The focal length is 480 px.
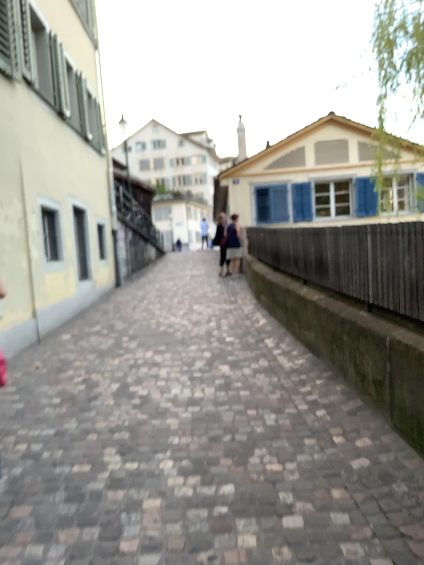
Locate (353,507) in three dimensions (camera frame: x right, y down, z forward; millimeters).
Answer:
(689, 1120, 2316)

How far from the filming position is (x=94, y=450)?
9.73ft

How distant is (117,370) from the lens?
4492 millimetres

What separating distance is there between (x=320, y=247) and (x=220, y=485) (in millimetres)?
2803

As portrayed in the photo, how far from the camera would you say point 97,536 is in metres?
2.16

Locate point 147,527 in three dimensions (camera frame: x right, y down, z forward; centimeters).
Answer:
(-29, 116, 221)

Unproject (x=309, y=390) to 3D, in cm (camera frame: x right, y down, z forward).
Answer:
(79, 92, 383)

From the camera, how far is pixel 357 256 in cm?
374

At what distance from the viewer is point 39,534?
7.17ft

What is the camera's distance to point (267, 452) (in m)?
2.88

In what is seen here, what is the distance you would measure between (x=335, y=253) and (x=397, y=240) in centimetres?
120

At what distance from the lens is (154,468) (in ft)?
8.96

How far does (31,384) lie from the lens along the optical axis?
4.16 m

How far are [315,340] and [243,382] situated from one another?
1040 mm

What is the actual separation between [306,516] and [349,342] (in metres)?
1.77

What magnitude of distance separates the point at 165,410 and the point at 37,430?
2.92 ft

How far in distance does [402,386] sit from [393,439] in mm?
324

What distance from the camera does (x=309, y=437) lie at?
3057 millimetres
